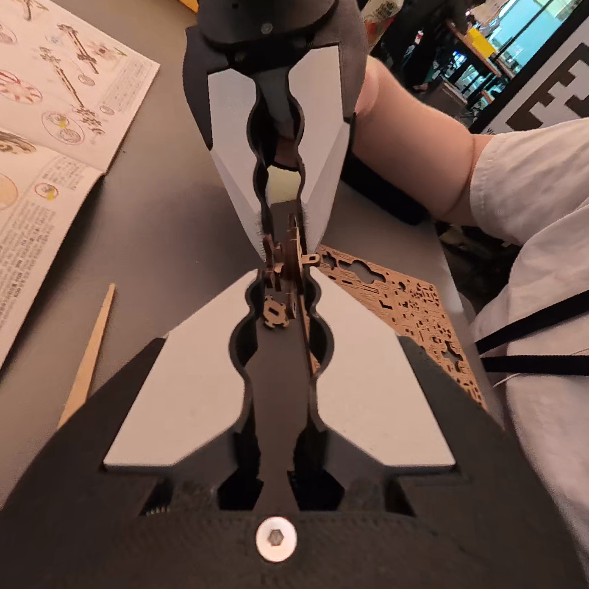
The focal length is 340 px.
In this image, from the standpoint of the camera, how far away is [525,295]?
0.324 metres

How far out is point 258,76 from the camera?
19.1 cm

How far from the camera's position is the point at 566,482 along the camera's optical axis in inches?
9.59

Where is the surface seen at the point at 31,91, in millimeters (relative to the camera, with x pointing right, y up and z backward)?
(-152, 116, -196)

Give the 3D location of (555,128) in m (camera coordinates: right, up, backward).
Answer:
(0.253, 0.160, -0.342)

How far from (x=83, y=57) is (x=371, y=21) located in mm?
724

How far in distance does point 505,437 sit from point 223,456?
0.188ft

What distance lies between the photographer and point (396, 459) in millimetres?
64

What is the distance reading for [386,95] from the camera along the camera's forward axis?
0.310 metres

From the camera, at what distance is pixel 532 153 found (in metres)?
0.343

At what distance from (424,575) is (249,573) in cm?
2.4

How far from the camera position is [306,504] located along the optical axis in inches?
6.27

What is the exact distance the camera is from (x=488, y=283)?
6.743ft

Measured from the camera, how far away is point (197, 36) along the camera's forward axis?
0.181 m

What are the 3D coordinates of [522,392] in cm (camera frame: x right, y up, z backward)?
(19.3, -8.4, -29.2)

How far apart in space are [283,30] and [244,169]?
71 mm

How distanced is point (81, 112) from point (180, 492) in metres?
0.239
